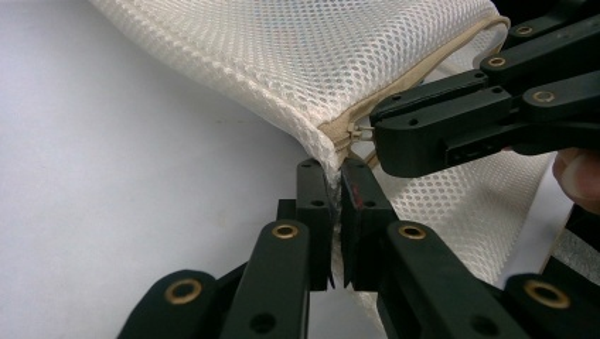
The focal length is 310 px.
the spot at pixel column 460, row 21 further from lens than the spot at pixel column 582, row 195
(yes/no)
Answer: yes
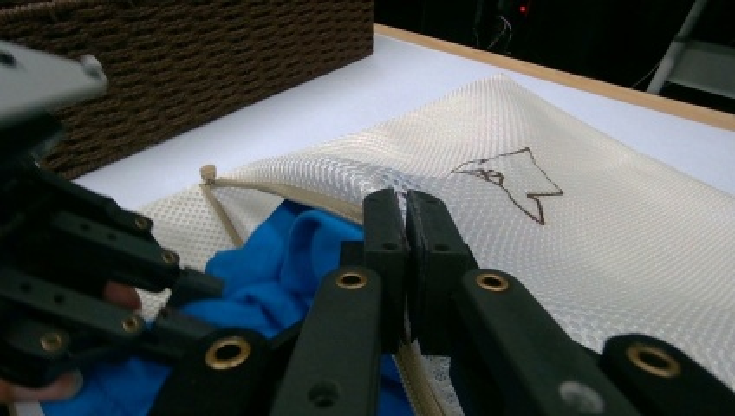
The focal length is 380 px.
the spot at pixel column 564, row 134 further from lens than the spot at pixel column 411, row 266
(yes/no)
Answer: yes
